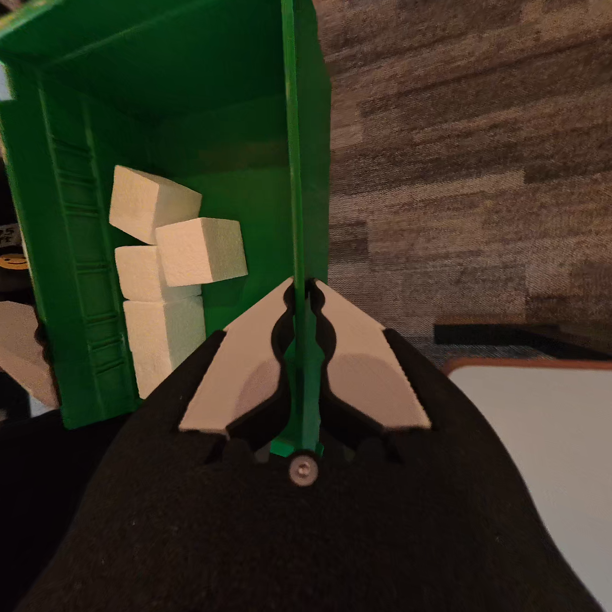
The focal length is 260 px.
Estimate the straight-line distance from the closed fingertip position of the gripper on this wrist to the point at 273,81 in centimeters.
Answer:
14.5

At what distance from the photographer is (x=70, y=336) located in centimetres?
20.4

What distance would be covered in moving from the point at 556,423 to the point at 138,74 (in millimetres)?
439

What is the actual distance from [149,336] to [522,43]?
4.393ft

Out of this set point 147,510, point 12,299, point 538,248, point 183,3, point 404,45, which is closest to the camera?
point 147,510

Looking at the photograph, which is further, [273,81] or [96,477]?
[273,81]

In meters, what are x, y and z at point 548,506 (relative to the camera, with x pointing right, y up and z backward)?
(0.227, -0.188, -0.241)

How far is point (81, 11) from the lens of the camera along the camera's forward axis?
0.455 ft

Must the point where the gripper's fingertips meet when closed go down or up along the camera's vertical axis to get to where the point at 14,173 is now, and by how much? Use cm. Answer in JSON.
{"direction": "up", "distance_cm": 7.5}

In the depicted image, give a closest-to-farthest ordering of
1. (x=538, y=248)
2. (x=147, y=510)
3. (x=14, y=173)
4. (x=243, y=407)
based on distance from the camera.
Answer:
(x=147, y=510) → (x=243, y=407) → (x=14, y=173) → (x=538, y=248)

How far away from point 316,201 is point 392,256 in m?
0.911

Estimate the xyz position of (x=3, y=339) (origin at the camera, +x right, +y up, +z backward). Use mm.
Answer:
(-208, -23, -176)

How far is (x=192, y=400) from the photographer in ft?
0.228

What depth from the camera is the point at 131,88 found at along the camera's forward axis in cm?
18.9

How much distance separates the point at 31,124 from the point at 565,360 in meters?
0.475

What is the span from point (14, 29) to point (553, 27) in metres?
1.335

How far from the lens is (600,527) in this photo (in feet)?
0.751

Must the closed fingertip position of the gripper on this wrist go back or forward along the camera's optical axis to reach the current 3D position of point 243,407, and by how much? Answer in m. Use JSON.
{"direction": "back", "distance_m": 0.085}

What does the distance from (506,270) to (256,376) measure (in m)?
1.067

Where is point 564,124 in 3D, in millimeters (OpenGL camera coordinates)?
(808, 567, -802)

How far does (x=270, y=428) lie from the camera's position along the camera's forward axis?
0.071 metres

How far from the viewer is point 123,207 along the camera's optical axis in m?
0.199

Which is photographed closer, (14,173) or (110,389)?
(14,173)

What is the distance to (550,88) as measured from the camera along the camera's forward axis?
80.6cm

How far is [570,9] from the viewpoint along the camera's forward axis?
78.0 cm

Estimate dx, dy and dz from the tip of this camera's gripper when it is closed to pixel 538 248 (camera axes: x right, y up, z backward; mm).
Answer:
(764, 176, -689)

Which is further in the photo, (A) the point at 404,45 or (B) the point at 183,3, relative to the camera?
(A) the point at 404,45
